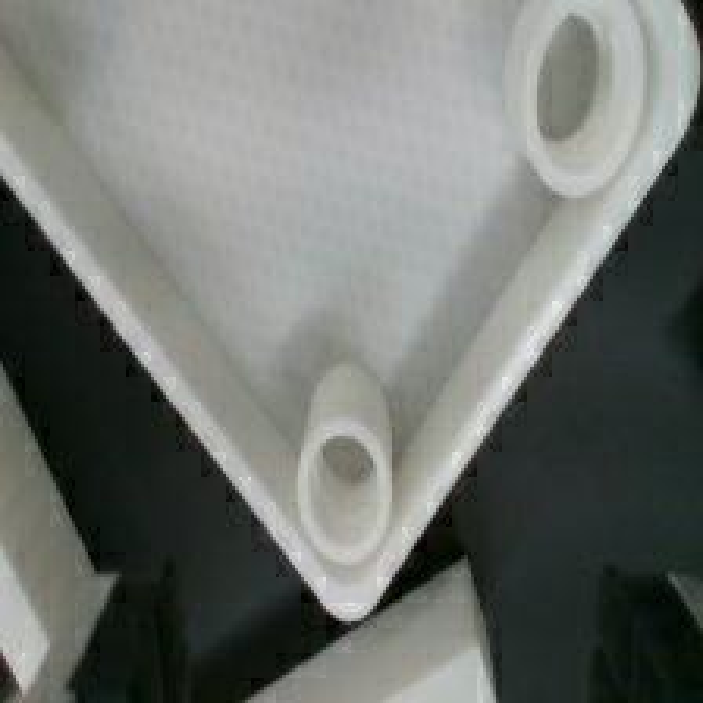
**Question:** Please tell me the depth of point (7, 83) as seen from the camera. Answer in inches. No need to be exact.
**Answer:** 7 in.

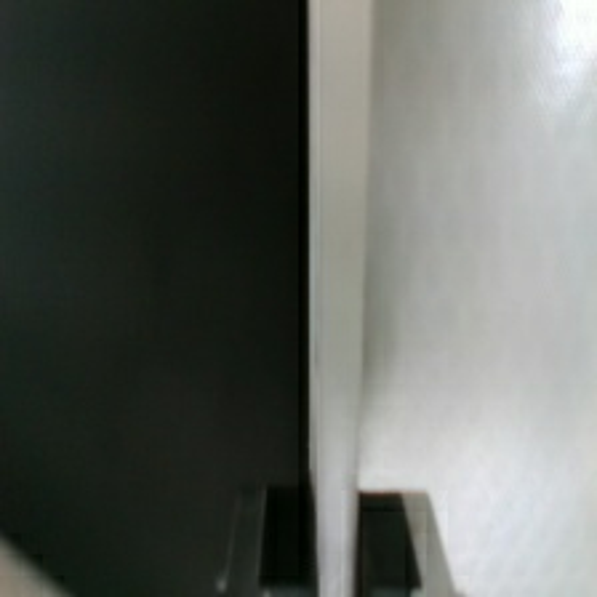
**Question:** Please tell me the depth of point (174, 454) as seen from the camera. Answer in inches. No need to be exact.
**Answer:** 5 in.

